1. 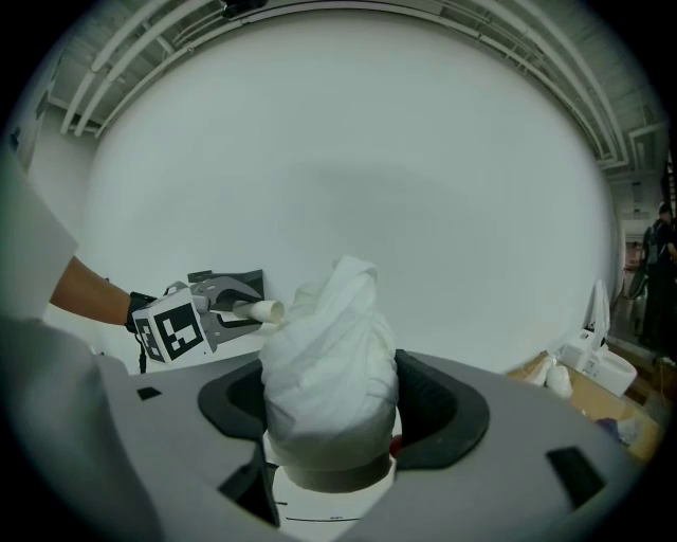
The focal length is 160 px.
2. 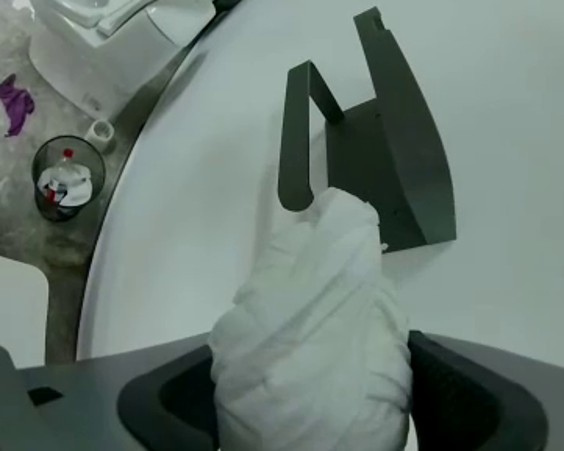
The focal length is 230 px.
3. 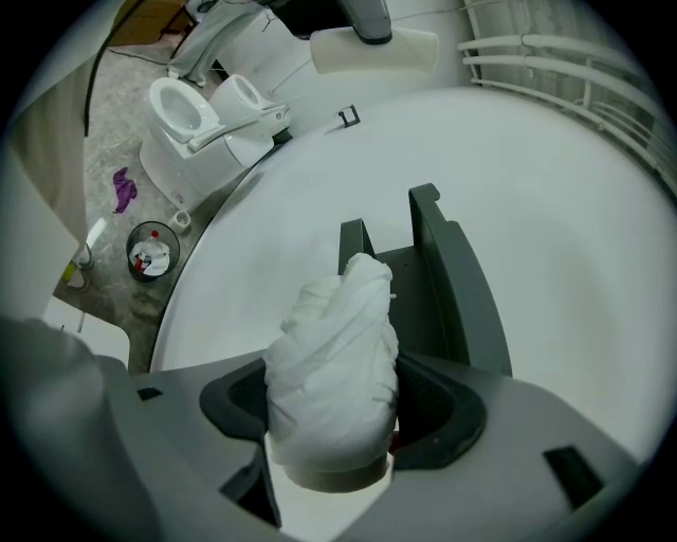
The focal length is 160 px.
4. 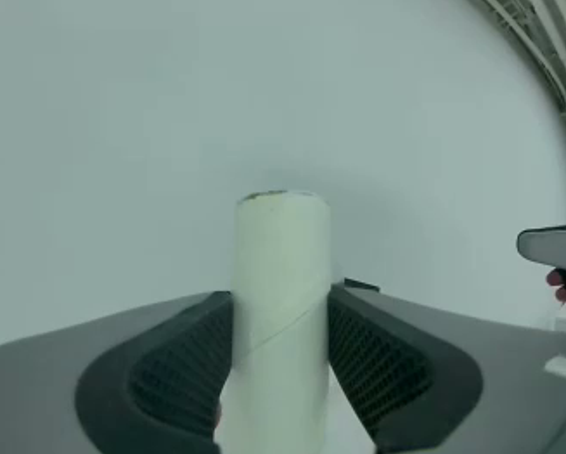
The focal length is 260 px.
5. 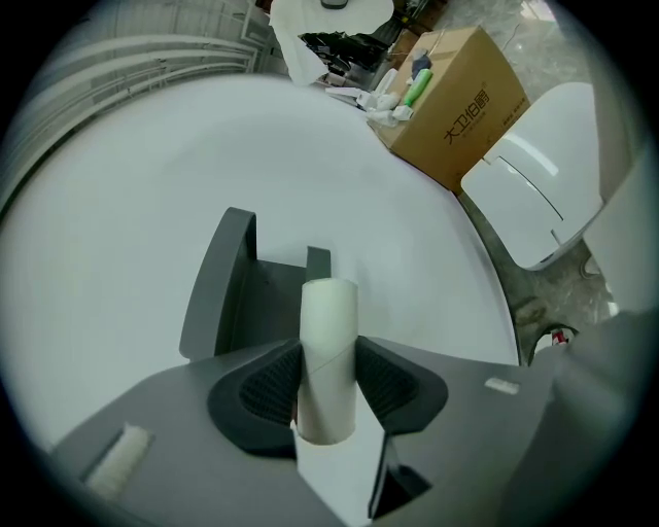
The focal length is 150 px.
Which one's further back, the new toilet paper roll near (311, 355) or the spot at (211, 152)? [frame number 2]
spot at (211, 152)

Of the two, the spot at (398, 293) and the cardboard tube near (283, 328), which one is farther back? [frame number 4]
spot at (398, 293)

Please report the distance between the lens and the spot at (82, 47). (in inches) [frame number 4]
10.8

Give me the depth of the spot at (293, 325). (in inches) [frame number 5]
6.3

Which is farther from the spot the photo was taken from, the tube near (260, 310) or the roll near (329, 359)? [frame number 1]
tube

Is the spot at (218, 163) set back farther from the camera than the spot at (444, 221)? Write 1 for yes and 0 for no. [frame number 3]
1

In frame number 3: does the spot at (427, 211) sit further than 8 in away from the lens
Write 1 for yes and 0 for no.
0

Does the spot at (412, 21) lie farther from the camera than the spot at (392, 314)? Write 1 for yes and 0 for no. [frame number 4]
1

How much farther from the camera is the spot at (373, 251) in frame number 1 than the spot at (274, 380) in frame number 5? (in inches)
12.4

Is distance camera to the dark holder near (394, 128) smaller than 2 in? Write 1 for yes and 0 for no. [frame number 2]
0

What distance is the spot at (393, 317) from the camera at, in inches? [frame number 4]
3.4

